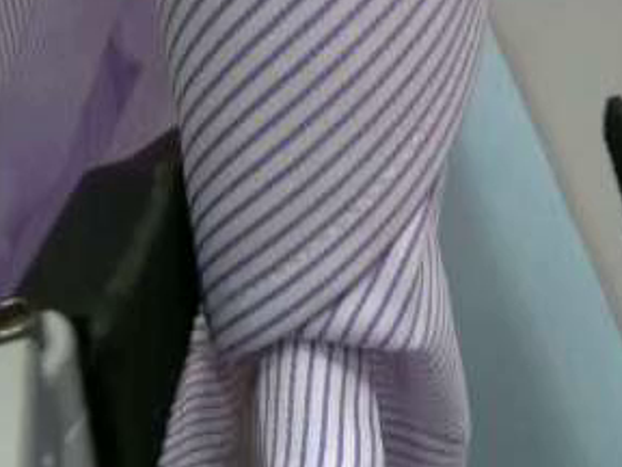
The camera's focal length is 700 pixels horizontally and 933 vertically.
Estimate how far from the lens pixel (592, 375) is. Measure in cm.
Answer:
The depth is 67.1 cm.
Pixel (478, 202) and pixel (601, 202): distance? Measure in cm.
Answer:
Approximately 13.7 cm.
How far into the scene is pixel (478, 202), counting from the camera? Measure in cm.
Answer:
Maybe 75.7 cm.
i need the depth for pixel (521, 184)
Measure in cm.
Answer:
Maybe 72.6 cm.
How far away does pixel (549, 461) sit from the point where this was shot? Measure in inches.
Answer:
The depth is 26.5 in.
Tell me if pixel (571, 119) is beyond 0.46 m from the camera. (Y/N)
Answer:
Y
